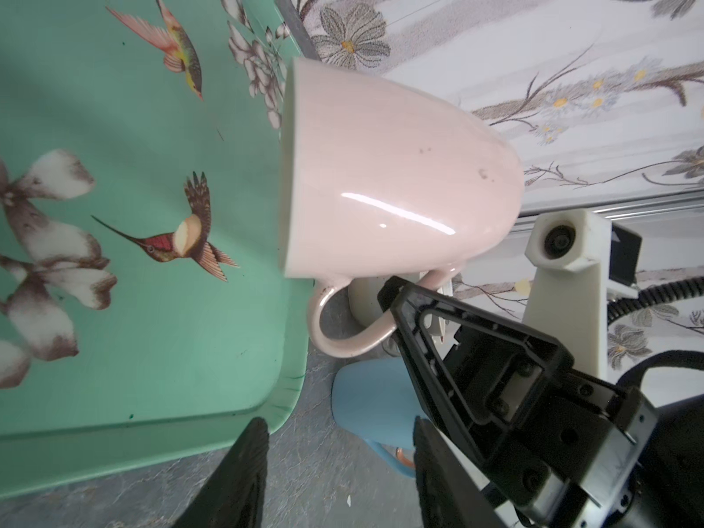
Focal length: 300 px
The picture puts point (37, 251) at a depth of 4.1 inches.
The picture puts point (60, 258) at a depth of 4.4 inches.
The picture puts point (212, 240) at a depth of 7.1 inches.
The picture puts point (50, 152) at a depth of 4.3 inches.
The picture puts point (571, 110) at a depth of 20.4 inches.
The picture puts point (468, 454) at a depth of 5.3 inches.
